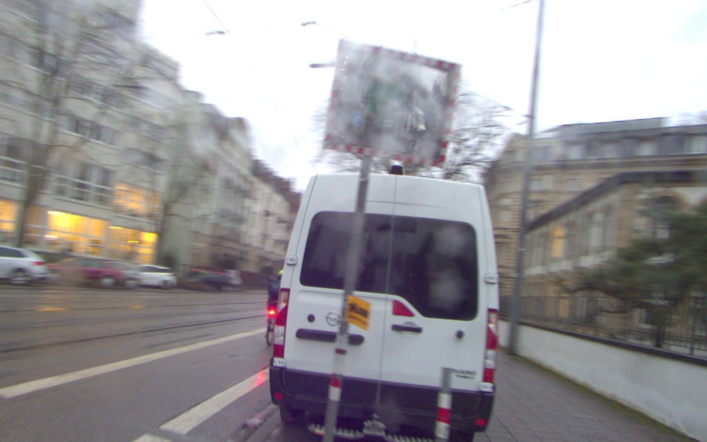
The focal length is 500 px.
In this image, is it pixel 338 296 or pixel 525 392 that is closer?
pixel 338 296

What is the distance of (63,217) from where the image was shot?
34.2 m

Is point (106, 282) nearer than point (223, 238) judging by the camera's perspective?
Yes

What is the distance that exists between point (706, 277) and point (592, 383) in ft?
28.5

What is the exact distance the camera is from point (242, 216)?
66.5 meters

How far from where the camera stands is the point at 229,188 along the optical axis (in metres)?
60.0

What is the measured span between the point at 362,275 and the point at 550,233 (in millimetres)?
34205

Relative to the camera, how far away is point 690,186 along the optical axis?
23.2 meters

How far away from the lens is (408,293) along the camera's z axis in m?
4.36

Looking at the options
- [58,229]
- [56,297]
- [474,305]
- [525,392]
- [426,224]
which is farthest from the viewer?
[58,229]

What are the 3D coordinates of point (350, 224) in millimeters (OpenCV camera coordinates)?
(-31, 31, 4174)

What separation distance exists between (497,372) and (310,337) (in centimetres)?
165

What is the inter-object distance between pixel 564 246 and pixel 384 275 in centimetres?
3109

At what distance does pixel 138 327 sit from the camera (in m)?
10.8

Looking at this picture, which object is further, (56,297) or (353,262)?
(56,297)

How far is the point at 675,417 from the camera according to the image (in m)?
6.74

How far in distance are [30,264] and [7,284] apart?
1.23 m

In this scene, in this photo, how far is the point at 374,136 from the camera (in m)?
3.57

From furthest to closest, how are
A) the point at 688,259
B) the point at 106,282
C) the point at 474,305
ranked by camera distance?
1. the point at 106,282
2. the point at 688,259
3. the point at 474,305

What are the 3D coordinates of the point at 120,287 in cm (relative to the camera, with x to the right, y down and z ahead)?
(-1219, 330, 2511)

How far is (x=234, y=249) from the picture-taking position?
2359 inches

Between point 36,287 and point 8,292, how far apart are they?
420cm

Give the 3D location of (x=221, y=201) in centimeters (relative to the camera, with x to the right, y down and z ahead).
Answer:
(-1565, -217, 5843)
